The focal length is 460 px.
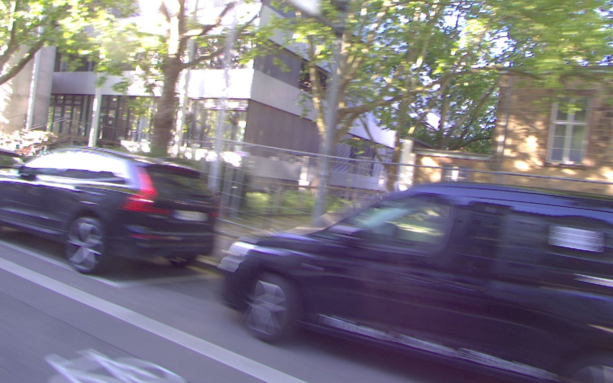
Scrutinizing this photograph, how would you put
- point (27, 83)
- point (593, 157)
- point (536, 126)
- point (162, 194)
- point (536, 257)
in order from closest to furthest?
point (536, 257) → point (162, 194) → point (593, 157) → point (536, 126) → point (27, 83)

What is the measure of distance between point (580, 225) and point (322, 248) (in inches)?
85.3

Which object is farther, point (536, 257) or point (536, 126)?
point (536, 126)

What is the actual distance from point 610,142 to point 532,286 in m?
19.6

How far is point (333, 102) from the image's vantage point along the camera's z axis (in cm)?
1028

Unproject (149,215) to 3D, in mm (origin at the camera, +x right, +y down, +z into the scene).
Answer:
(-2015, 295, 5968)

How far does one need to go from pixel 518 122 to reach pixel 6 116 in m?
32.7

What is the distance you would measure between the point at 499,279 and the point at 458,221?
1.81 feet

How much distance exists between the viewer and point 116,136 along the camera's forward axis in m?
33.1

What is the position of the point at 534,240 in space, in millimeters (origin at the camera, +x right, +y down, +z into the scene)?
(1814, 376, 3621)

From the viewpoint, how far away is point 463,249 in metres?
3.87

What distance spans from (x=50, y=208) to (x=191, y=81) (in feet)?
78.8

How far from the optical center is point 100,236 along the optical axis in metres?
5.96

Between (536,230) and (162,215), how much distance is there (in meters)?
4.52

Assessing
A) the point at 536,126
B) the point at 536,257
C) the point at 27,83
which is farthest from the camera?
the point at 27,83

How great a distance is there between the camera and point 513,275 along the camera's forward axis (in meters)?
3.66

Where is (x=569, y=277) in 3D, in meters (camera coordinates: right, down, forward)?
(2.05, 0.64, 3.53)

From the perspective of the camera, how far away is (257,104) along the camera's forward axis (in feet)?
90.1

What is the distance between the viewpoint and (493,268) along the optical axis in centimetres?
374

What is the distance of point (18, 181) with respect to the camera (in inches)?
281

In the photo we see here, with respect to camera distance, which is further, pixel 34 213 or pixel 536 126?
pixel 536 126

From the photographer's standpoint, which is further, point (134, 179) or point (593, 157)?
point (593, 157)

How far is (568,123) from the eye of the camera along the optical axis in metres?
20.4
